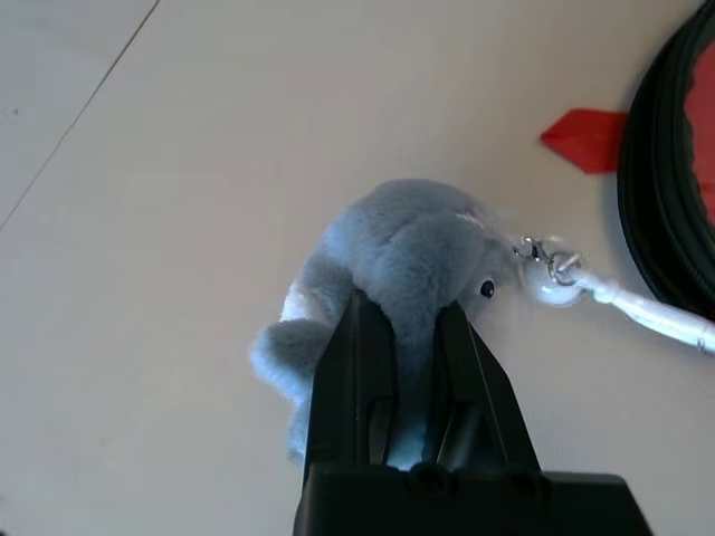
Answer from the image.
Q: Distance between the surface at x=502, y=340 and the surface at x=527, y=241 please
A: 1.5 inches
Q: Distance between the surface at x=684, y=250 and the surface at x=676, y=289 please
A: 0.5 inches
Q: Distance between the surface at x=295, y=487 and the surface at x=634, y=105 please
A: 8.1 inches
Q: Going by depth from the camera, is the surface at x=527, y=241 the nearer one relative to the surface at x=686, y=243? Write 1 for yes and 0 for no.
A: 0
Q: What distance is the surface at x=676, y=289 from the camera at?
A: 5.9 inches
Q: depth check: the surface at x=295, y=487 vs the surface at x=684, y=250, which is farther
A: the surface at x=295, y=487
